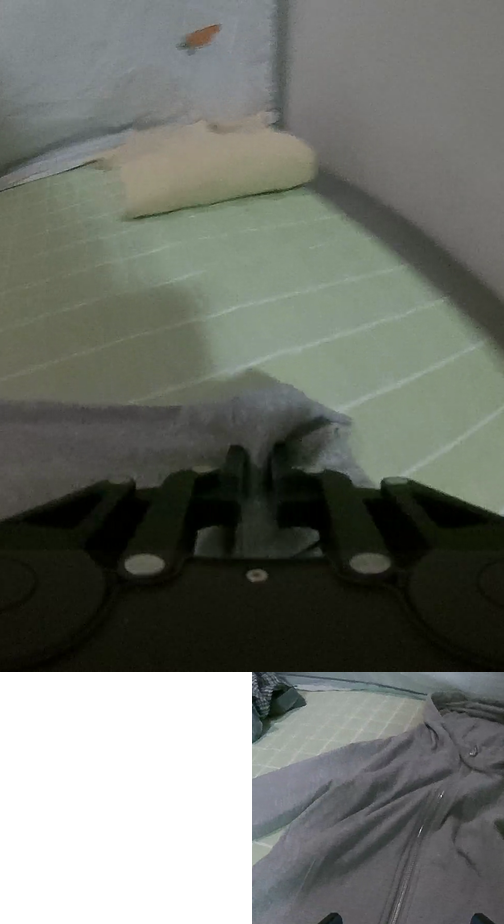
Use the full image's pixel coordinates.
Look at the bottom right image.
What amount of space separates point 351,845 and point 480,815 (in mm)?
161

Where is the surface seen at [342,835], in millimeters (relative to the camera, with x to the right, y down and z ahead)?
(-39, 40, 300)

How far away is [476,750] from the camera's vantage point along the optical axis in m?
0.437

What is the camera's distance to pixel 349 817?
32.5 centimetres

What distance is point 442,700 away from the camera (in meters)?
0.584

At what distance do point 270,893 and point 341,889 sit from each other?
7.5 cm

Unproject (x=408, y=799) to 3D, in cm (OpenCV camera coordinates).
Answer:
(3.8, 0.2, 34.4)

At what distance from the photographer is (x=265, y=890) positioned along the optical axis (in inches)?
10.28

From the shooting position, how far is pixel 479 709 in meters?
0.553

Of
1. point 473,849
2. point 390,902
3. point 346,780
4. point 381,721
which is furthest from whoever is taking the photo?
point 381,721

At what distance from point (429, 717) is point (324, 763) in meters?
0.207

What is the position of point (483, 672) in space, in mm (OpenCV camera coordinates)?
(208, -272, 515)

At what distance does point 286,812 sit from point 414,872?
0.581 ft

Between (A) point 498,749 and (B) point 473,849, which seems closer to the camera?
(B) point 473,849

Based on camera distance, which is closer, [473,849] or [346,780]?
[473,849]

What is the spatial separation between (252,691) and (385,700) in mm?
286

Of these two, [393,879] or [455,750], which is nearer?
[393,879]

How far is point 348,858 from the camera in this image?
286 mm

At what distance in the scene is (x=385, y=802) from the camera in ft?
1.118

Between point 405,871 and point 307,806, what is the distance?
15.6 centimetres

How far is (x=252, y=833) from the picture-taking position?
0.325 m

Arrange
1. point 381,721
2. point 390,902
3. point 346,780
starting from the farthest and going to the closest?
1. point 381,721
2. point 346,780
3. point 390,902

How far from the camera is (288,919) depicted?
0.798 feet
